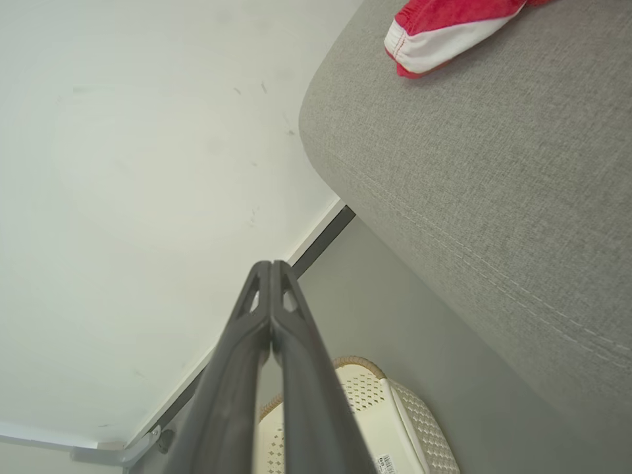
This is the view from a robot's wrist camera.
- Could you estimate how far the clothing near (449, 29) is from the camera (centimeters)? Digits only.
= 21.1
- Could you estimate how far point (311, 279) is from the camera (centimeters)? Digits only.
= 82.1
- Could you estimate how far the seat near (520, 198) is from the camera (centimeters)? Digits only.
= 17.7
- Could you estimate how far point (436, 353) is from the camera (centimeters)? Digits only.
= 51.9
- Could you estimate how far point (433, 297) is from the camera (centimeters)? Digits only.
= 56.7
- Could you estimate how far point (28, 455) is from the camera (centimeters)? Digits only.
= 77.8
